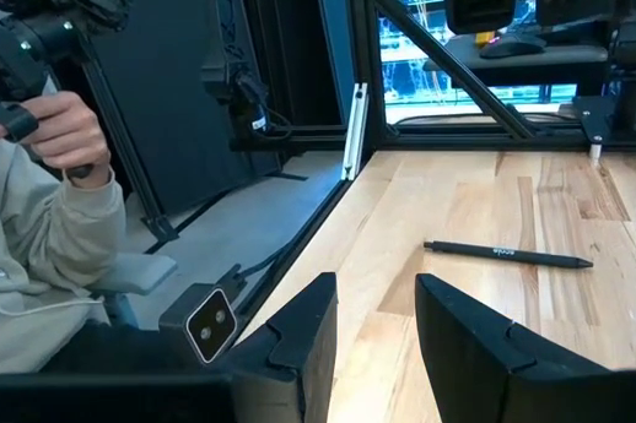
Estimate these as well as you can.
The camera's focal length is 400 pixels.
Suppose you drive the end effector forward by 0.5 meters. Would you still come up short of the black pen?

No

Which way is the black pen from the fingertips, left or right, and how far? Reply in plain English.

It comes to 0.161 meters to the right.

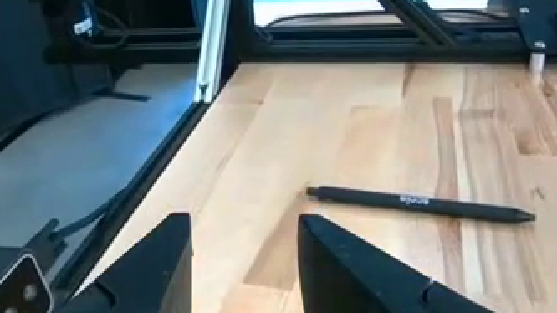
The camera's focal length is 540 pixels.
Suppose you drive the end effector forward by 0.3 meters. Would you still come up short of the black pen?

No

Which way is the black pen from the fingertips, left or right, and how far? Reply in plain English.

It comes to 0.083 meters to the right.

